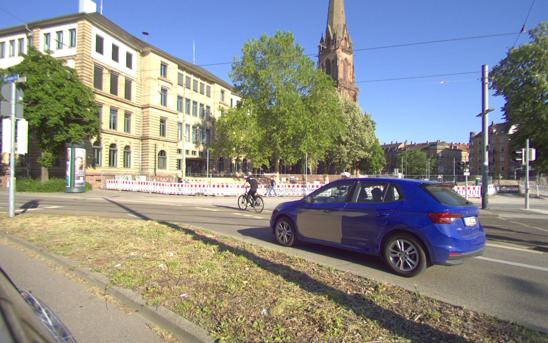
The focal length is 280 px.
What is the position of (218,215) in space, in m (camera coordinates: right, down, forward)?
(-2.08, 1.78, 11.58)

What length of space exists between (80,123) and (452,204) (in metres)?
32.3

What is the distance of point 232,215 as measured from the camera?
38.3 ft

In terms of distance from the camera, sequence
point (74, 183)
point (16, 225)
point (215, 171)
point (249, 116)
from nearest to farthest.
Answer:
1. point (16, 225)
2. point (74, 183)
3. point (249, 116)
4. point (215, 171)

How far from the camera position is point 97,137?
29917mm

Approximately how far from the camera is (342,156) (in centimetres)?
4474

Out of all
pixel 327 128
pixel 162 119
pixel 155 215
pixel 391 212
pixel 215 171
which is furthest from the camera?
pixel 215 171

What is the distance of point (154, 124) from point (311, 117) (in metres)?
22.7

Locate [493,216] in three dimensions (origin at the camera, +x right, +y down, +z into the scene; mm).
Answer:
(2787, 558, 3552)

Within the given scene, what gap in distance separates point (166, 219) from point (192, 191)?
72.4 ft

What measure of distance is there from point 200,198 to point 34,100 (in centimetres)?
1603

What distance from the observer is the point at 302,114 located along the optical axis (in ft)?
115

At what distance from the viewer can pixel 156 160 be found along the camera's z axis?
41740 mm

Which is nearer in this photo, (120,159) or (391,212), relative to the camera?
(391,212)

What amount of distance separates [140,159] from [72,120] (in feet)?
50.4

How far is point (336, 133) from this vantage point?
132 feet

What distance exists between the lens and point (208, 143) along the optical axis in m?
53.9

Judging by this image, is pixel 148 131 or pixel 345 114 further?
pixel 345 114

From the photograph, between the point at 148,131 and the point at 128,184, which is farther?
the point at 148,131

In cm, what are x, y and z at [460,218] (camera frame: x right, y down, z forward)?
(243, 59, 363)

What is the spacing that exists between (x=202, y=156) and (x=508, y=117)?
47.7 m

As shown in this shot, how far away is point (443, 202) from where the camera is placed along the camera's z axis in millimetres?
3888

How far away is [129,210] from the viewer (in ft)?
43.0
